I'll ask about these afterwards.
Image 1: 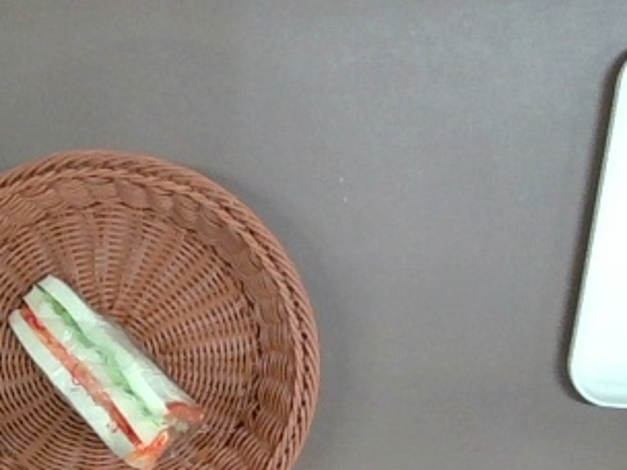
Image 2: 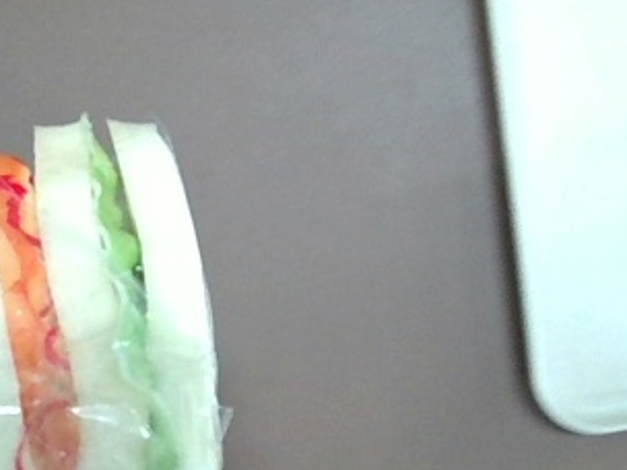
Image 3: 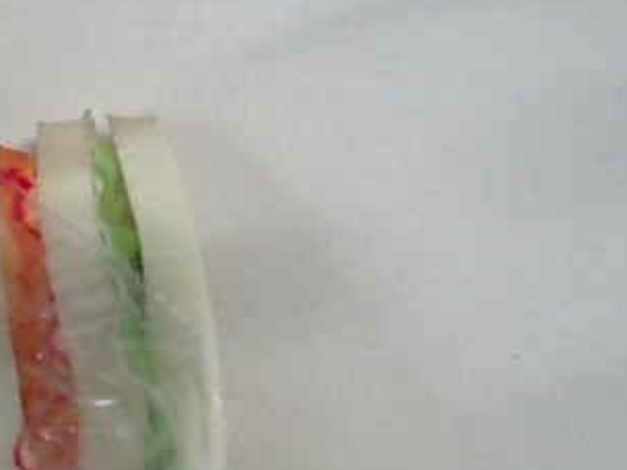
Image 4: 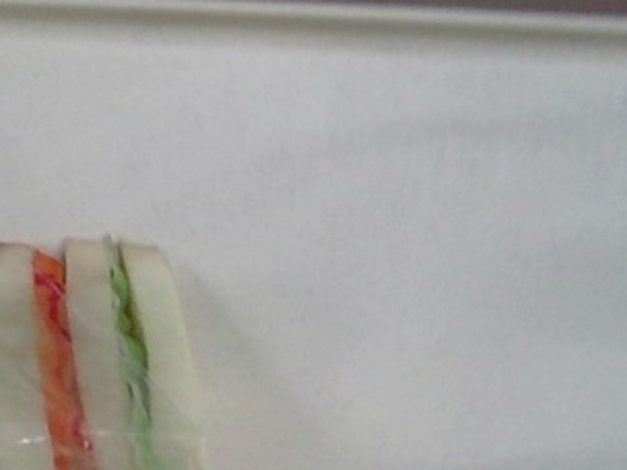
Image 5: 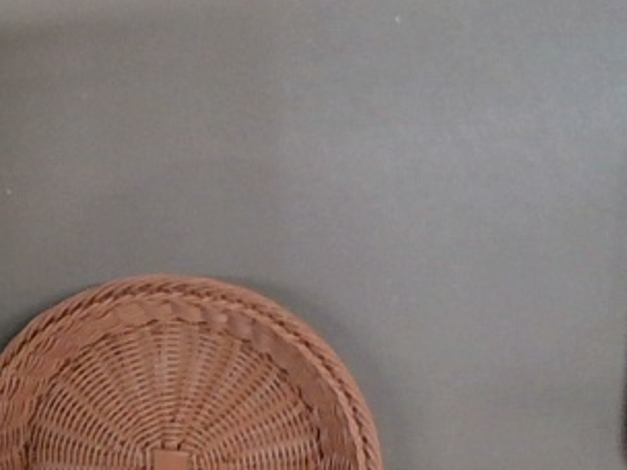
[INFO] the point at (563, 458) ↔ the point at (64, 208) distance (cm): 41
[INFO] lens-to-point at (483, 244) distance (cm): 60
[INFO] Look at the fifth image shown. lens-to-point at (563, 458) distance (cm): 62
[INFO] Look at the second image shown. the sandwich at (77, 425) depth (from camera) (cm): 12
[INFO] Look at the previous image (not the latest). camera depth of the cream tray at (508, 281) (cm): 24
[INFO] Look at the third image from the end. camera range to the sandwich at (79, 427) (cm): 12
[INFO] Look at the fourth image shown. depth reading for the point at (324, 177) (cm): 23
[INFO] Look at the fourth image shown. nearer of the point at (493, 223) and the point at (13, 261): point at (13, 261)
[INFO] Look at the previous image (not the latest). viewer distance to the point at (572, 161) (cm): 25
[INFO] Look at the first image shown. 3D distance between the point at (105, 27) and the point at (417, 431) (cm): 37
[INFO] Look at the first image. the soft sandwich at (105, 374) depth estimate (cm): 48
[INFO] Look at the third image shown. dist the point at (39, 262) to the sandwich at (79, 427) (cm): 3
